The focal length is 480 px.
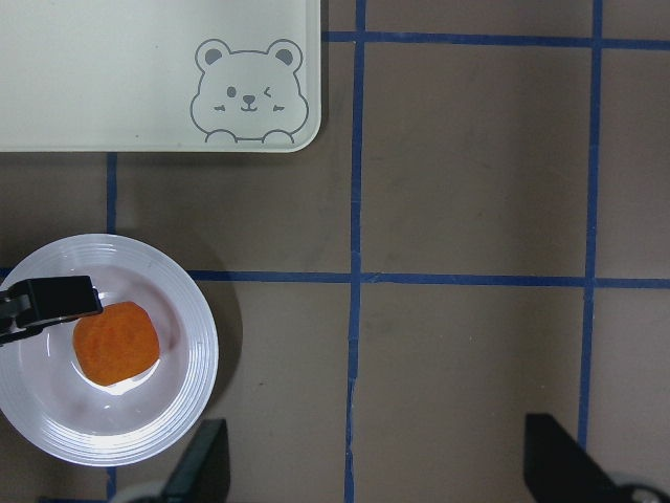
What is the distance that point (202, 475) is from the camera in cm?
11.9

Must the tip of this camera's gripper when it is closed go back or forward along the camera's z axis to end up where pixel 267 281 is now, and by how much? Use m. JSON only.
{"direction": "forward", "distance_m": 0.329}

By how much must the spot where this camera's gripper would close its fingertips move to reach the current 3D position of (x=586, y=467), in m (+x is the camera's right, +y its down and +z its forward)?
(0.047, -0.008, -0.046)

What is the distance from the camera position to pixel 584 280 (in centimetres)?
49.3

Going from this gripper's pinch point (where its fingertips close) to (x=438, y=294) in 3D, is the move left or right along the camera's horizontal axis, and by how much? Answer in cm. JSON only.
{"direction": "right", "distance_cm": 8.8}

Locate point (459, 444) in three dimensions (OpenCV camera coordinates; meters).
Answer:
(0.121, 0.203, 0.498)

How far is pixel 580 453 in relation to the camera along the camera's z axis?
0.396 feet

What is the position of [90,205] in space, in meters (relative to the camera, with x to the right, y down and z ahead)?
(-0.251, -0.042, 0.483)

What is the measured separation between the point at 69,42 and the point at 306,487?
1.660ft

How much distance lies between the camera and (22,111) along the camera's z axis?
0.476 m

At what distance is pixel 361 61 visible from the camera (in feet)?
1.576

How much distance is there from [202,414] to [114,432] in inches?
3.31

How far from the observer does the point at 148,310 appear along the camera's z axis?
47.8 centimetres

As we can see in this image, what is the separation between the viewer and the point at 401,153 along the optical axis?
1.592 feet

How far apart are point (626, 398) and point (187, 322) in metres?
0.452

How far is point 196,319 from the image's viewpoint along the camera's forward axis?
1.514 ft

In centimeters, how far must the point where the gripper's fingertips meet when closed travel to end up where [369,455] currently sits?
37.1

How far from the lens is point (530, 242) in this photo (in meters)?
0.491

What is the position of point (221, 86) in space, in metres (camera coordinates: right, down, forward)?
(-0.118, -0.160, 0.477)

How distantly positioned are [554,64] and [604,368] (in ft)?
1.028

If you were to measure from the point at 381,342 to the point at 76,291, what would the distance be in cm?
28.1

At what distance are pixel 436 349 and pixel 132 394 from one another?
1.015 ft

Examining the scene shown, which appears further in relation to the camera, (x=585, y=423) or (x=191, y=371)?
(x=585, y=423)
